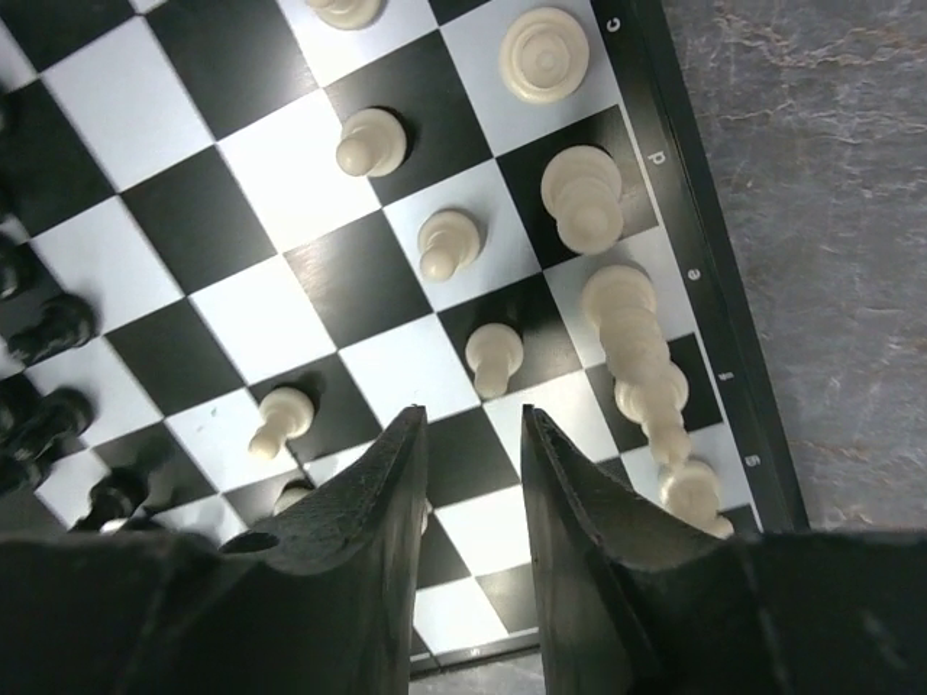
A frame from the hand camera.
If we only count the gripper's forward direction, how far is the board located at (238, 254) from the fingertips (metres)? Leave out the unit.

0.047

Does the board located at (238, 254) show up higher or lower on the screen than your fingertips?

higher

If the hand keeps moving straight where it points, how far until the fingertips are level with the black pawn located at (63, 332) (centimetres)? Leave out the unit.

3.4

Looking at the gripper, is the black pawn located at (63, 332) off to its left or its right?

left

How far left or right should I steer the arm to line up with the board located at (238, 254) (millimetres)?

64 left

